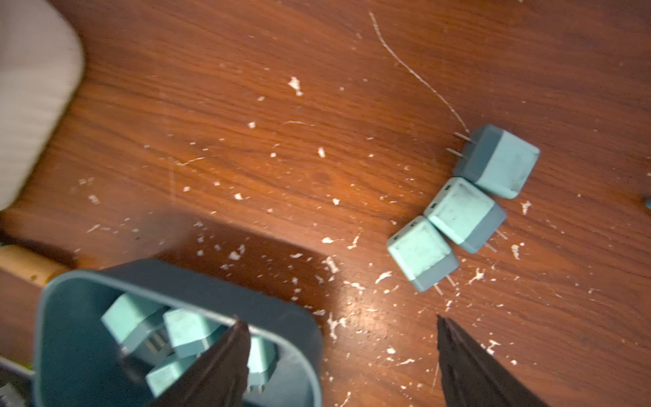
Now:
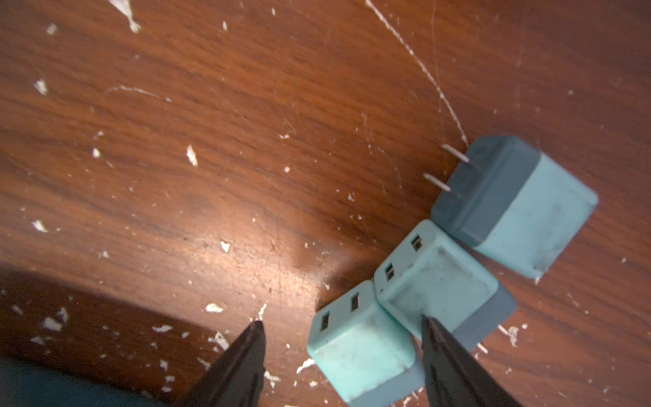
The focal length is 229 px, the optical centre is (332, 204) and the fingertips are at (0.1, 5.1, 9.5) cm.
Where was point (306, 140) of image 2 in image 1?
[381, 139]
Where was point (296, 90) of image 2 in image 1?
[376, 115]
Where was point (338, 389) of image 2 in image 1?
[407, 272]
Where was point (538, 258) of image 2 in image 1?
[512, 184]
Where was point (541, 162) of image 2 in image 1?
[504, 134]
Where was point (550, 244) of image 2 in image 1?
[518, 176]
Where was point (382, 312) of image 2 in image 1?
[430, 224]
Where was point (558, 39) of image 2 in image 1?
[511, 77]
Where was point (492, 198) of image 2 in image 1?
[482, 154]
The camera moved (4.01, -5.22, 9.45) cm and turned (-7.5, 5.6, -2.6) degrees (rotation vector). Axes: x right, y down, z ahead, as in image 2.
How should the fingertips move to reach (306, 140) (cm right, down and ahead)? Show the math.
In image 1: (381, 139)
Lens distortion: small
Without the rotation = (381, 139) rotated by (7.5, -5.6, 2.6) degrees = (363, 108)
Parallax in x = 363 − 306 = 57 px
Pixels from centre = 363 − 332 = 31 px
Depth = (focal length × move right − pixels from centre × move ahead) ÷ parallax = (229 × 4.01 − 31 × 9.45) ÷ 57 = (918.29 − 292.95) ÷ 57 = 625.34 ÷ 57 = 11.0 cm
Right of the camera ≈ -1.3 cm
Down from the camera ≈ -2.9 cm
Offset = (right, down, depth) − fingertips = (-1.3, -2.9, 11.0) − (0.1, 5.1, 9.5) = (-1.4, -8.0, 1.5) cm
Would the fingertips close on that exact spot? no
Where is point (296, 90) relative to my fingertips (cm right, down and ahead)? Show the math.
In image 1: (376, 115)
Lens distortion: small
Without the rotation = (376, 115) rotated by (7.5, -5.6, 2.6) degrees = (360, 82)
Parallax in x = 360 − 296 = 64 px
Pixels from centre = 360 − 332 = 28 px
Depth = (focal length × move right − pixels from centre × move ahead) ÷ parallax = (229 × 4.01 − 28 × 9.45) ÷ 64 = (918.29 − 264.6) ÷ 64 = 653.69 ÷ 64 = 10.2 cm
Right of the camera ≈ -1.6 cm
Down from the camera ≈ -4.8 cm
Offset = (right, down, depth) − fingertips = (-1.6, -4.8, 10.2) − (0.1, 5.1, 9.5) = (-1.7, -9.9, 0.7) cm
Would the fingertips close on that exact spot? no
